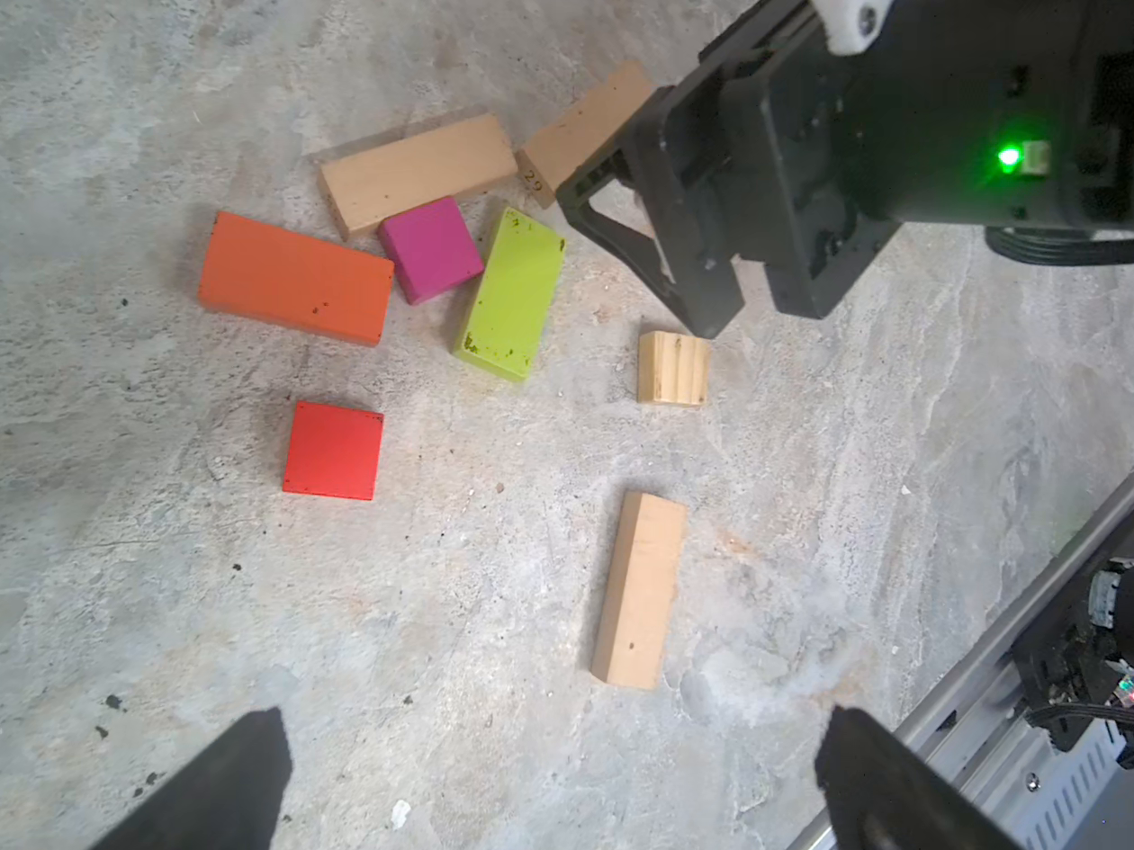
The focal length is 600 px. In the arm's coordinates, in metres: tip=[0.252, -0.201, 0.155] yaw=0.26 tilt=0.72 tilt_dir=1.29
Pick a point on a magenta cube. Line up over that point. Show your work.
Magenta cube: pixel (426, 237)
Going straight down, the gripper lands at: (384, 595)
Gap right in the picture: about 0.008 m
Gap up in the picture: about 0.126 m
Picture right, in the arm's axes = (cos(yaw), sin(yaw)) = (cos(0.26), sin(0.26)) = (0.966, 0.257)
Picture up, in the arm's axes = (-sin(yaw), cos(yaw)) = (-0.257, 0.966)
Move = gap right * picture right + gap up * picture up = 0.008 * (0.966, 0.257) + 0.126 * (-0.257, 0.966) = (-0.025, 0.124) m
Goal = tip + move = (0.252, -0.201) + (-0.025, 0.124) = (0.227, -0.077) m
Distance to move = sqrt((-0.025)^2 + 0.124^2) = 0.126 m
Already lined up (within 0.02 m)? 0.126 >= 0.02, so no
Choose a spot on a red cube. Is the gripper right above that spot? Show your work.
Red cube: pixel (329, 462)
Going straight down, the gripper lands at: (384, 595)
Gap right in the picture: about -0.023 m
Gap up in the picture: about 0.045 m
Picture right, in the arm's axes = (cos(yaw), sin(yaw)) = (cos(0.26), sin(0.26)) = (0.966, 0.257)
Picture up, in the arm's axes = (-sin(yaw), cos(yaw)) = (-0.257, 0.966)
Move = gap right * picture right + gap up * picture up = -0.023 * (0.966, 0.257) + 0.045 * (-0.257, 0.966) = (-0.034, 0.038) m
Goal = tip + move = (0.252, -0.201) + (-0.034, 0.038) = (0.218, -0.163) m
Distance to move = sqrt((-0.034)^2 + 0.038^2) = 0.051 m
Lined up (within 0.02 m)? 0.051 >= 0.02, so no
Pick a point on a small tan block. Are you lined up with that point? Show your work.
Small tan block: pixel (653, 519)
Going straight down, the gripper lands at: (384, 595)
Gap right in the picture: about 0.111 m
Gap up in the picture: about 0.023 m
Picture right, in the arm's axes = (cos(yaw), sin(yaw)) = (cos(0.26), sin(0.26)) = (0.966, 0.257)
Picture up, in the arm's axes = (-sin(yaw), cos(yaw)) = (-0.257, 0.966)
Move = gap right * picture right + gap up * picture up = 0.111 * (0.966, 0.257) + 0.023 * (-0.257, 0.966) = (0.101, 0.051) m
Goal = tip + move = (0.252, -0.201) + (0.101, 0.051) = (0.353, -0.150) m
Distance to move = sqrt(0.101^2 + 0.051^2) = 0.113 m
Lined up (within 0.02 m)? 0.113 >= 0.02, so no
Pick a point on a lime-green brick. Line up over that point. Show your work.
Lime-green brick: pixel (522, 267)
Going straight down, the gripper lands at: (384, 595)
Gap right in the picture: about 0.047 m
Gap up in the picture: about 0.120 m
Picture right, in the arm's axes = (cos(yaw), sin(yaw)) = (cos(0.26), sin(0.26)) = (0.966, 0.257)
Picture up, in the arm's axes = (-sin(yaw), cos(yaw)) = (-0.257, 0.966)
Move = gap right * picture right + gap up * picture up = 0.047 * (0.966, 0.257) + 0.120 * (-0.257, 0.966) = (0.015, 0.128) m
Goal = tip + move = (0.252, -0.201) + (0.015, 0.128) = (0.267, -0.073) m
Distance to move = sqrt(0.015^2 + 0.128^2) = 0.129 m
Already lined up (within 0.02 m)? 0.129 >= 0.02, so no
